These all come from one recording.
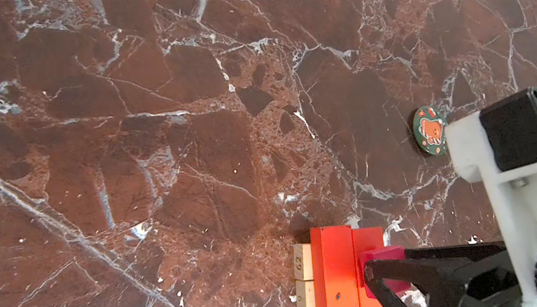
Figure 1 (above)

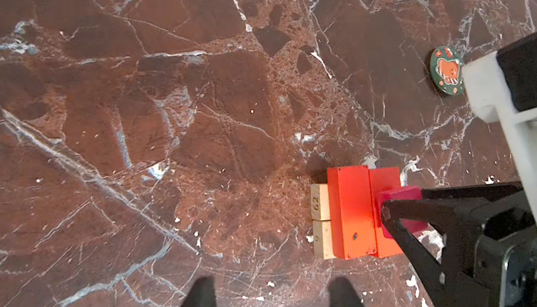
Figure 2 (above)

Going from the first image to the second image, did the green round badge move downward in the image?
no

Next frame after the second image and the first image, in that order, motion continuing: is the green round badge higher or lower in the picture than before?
lower

